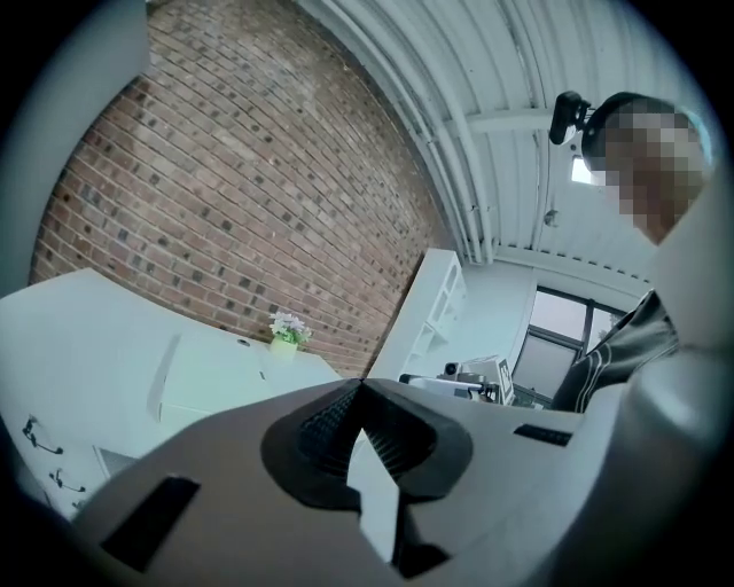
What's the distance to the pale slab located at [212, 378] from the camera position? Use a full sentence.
The range from the camera to the pale slab located at [212, 378] is 0.35 metres.

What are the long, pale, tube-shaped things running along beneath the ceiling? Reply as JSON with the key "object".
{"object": "pipes"}

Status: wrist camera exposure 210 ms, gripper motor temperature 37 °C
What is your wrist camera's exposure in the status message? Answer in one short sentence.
The wrist camera's exposure is 210 ms.

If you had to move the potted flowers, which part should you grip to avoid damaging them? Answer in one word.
Pot

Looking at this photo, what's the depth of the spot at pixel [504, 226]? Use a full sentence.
Along the camera's viewing axis, the spot at pixel [504, 226] is 1.89 metres out.

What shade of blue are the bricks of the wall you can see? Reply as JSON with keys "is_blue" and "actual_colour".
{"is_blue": false, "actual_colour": "reddish-brown"}

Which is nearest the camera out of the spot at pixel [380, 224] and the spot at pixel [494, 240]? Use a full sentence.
Looking at the spot at pixel [380, 224] and the spot at pixel [494, 240], the camera sits closer to the spot at pixel [380, 224].

